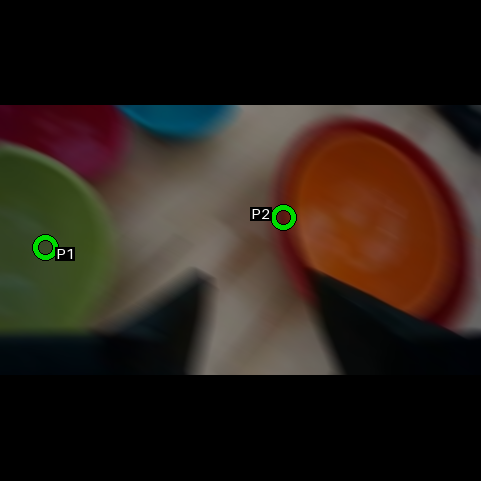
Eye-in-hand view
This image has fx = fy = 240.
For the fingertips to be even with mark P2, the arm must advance 14.5 cm.
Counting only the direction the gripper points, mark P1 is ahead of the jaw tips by 13.7 cm.
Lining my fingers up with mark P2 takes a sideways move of 3.1 cm to the right.
